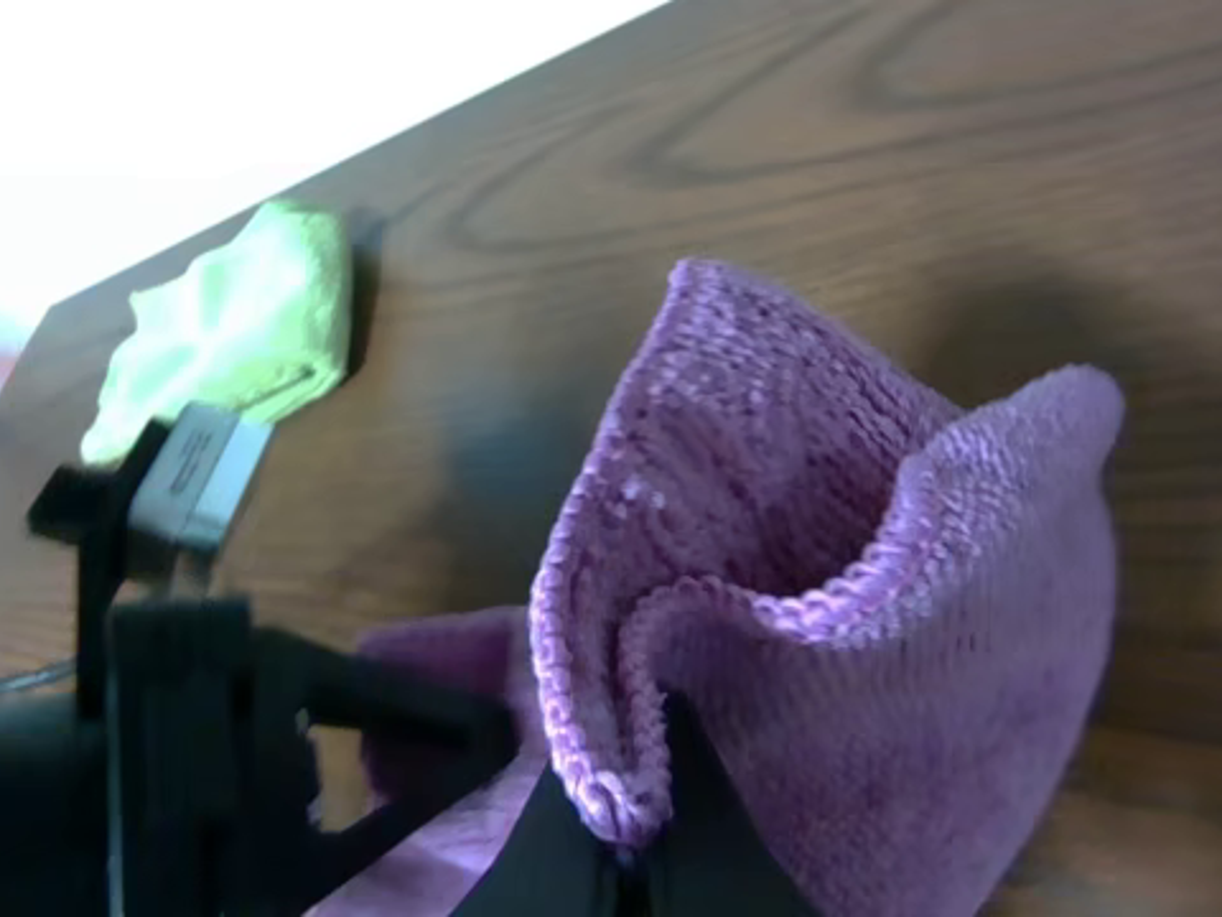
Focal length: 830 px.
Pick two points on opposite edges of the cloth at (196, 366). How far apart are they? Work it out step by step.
True size ~ 17.1 cm
Opposite edges: (83, 444), (349, 261)
Apparent size = sqrt((349 - 83)**2 + (444 - 261)**2) = 323 px
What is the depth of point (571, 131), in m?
0.38
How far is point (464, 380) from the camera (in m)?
0.34
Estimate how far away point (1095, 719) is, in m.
0.16
